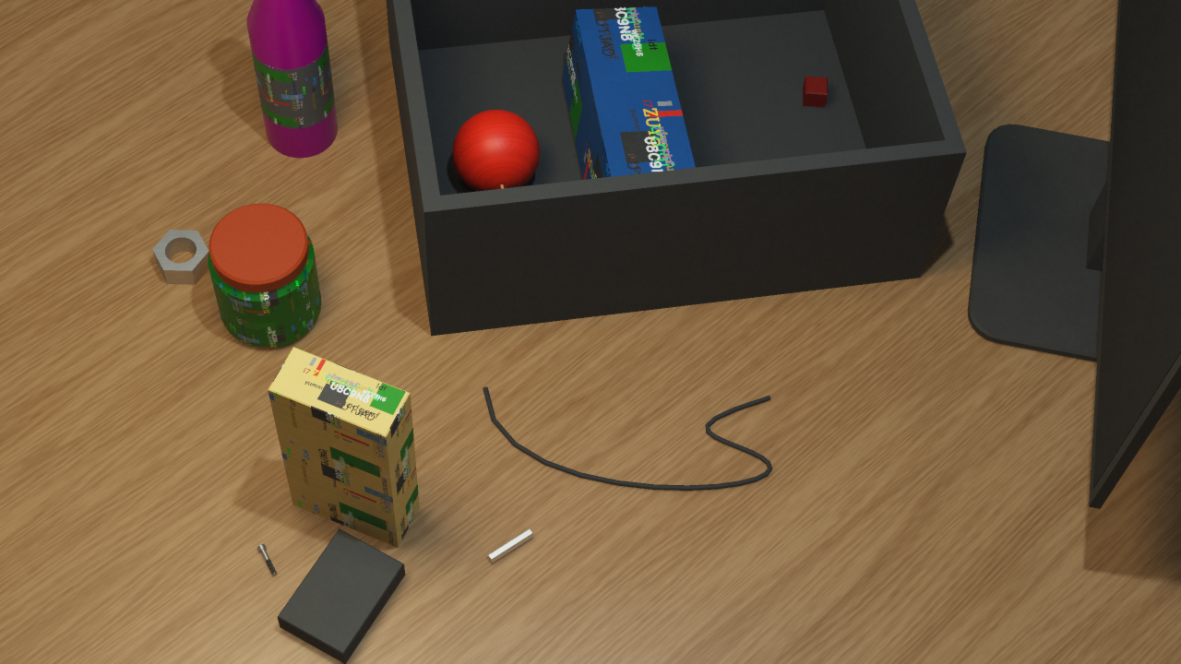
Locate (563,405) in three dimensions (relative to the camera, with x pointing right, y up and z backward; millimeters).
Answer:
(-21, -57, -1394)

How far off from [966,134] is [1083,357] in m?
0.234

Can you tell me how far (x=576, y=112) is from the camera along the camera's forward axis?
1.500 m

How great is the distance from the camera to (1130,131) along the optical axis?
1.354m

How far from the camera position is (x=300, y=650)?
1.281 meters

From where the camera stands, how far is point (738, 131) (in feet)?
5.038

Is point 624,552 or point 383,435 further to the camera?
point 624,552

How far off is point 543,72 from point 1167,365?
2.111ft

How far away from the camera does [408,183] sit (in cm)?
149.5

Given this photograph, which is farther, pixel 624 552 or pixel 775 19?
pixel 775 19

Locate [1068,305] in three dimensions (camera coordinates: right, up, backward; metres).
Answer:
(0.385, 0.021, -1.451)

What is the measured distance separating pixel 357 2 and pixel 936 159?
55.8cm

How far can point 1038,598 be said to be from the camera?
4.357 ft

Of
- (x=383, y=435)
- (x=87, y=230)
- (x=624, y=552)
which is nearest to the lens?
(x=383, y=435)

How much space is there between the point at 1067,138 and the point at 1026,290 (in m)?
0.165

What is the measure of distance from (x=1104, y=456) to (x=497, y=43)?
64.5 cm

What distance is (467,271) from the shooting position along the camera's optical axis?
1.350m

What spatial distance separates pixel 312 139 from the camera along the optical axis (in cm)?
148.7

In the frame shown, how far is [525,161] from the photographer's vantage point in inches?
56.90

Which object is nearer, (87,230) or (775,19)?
(87,230)

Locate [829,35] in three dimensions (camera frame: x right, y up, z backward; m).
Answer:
(0.211, 0.262, -1.595)

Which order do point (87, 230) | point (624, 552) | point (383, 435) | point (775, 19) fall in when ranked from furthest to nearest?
point (775, 19) > point (87, 230) > point (624, 552) > point (383, 435)

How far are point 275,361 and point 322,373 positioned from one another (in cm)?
21.5
